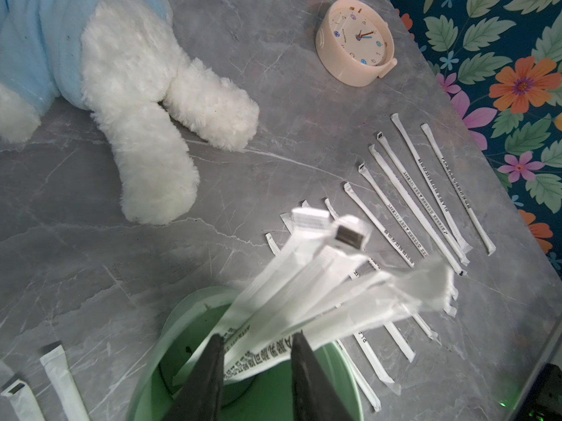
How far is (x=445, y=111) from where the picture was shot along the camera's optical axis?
1.597 feet

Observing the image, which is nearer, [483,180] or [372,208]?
[372,208]

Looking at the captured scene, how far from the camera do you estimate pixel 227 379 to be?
11.0 cm

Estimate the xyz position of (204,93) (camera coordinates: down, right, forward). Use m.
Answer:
(-0.111, -0.078, 0.234)

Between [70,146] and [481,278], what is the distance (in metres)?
0.587

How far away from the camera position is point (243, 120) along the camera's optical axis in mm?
253

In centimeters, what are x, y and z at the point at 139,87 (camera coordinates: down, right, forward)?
(-9.7, -11.8, 18.8)

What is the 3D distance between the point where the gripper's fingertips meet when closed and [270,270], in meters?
0.028

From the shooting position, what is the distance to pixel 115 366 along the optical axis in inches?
7.81

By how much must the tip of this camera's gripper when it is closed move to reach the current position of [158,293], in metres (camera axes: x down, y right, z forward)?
(0.026, -0.114, 0.130)

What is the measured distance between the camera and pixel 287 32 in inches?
15.04

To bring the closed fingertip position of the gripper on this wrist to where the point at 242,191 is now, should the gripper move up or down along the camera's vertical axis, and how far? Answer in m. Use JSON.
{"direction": "up", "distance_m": 0.073}

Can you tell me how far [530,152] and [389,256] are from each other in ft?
1.334

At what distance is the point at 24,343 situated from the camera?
0.178 m

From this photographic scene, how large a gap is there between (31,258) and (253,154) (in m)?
0.243

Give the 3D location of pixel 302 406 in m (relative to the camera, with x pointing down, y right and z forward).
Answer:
(0.058, 0.006, 0.075)

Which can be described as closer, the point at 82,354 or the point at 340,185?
the point at 82,354

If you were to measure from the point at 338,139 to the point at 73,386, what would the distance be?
0.398m

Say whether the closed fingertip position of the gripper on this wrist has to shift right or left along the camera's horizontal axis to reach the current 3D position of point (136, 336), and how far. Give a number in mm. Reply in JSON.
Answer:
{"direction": "left", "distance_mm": 128}

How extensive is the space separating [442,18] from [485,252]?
44.4cm

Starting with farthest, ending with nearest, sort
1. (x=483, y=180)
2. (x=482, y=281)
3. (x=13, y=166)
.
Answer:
(x=483, y=180) > (x=482, y=281) > (x=13, y=166)

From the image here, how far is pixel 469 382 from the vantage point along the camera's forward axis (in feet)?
1.130

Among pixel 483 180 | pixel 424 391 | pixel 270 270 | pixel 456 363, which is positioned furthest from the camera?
pixel 483 180

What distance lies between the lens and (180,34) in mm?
307

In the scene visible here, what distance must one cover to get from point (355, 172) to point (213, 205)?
21.6 cm

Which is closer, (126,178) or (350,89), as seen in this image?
(126,178)

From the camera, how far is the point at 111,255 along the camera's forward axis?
21.6 centimetres
